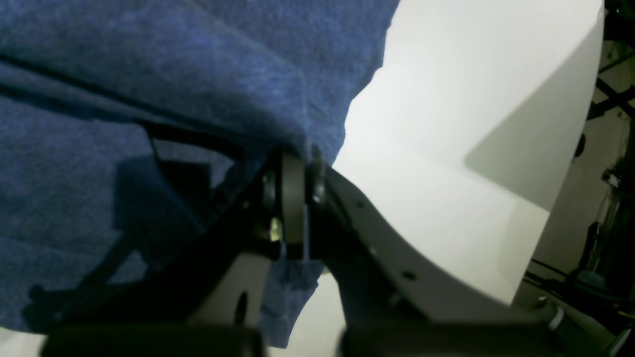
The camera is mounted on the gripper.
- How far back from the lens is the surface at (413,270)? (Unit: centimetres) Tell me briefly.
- It's roughly 5.9 cm from the lens.
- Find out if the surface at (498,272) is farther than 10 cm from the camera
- yes
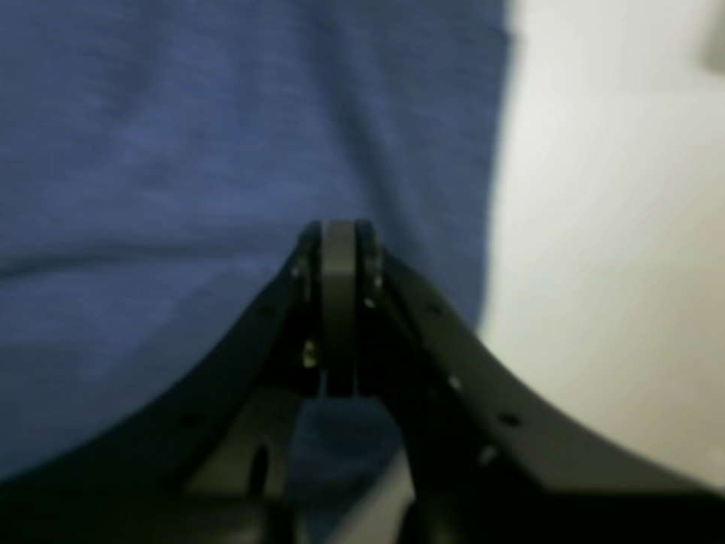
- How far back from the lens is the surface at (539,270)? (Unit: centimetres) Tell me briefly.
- It's roughly 16.7 cm from the lens.
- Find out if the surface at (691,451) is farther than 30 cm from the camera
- no
